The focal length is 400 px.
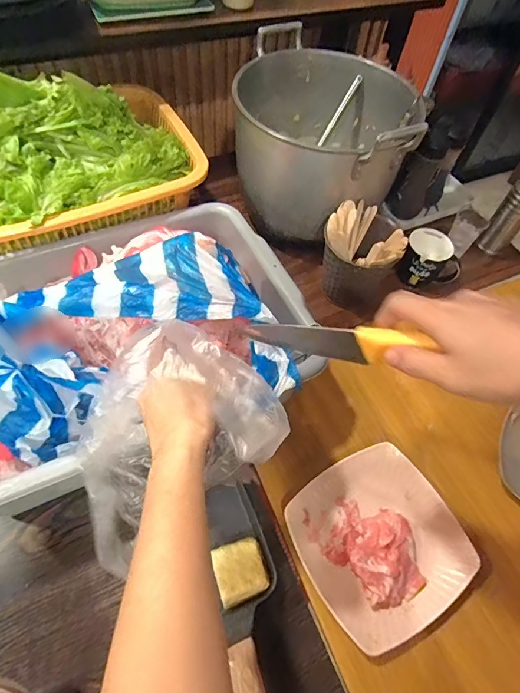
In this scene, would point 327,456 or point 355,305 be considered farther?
point 355,305

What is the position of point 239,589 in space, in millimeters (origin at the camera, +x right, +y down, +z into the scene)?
(-25, 294, 490)

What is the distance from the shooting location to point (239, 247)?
66.4cm

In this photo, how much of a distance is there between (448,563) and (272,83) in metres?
0.912

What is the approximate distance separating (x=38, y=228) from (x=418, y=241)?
663 millimetres

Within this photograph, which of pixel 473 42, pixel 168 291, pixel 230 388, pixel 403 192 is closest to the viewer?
pixel 230 388

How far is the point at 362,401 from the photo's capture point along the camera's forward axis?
0.659 m

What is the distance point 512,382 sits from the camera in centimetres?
25.9

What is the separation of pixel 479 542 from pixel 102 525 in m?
0.505

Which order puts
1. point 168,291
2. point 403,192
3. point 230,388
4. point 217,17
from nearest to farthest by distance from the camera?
point 230,388
point 168,291
point 217,17
point 403,192

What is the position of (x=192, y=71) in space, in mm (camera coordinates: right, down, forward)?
(-184, -753, 1105)

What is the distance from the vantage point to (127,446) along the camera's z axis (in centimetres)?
44.4

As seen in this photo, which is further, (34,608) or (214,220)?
(214,220)

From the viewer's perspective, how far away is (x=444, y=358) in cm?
28.5

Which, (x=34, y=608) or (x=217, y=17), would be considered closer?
(x=34, y=608)

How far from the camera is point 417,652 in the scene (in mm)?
502

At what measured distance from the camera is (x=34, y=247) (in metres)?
0.607

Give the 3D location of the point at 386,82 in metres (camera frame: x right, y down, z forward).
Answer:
(0.236, -0.492, 0.754)

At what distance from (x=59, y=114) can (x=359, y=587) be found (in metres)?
0.805

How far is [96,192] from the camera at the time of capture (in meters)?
0.626

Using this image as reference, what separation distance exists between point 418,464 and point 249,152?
23.01 inches

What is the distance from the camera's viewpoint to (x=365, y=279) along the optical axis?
0.785m

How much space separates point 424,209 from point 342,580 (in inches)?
30.54
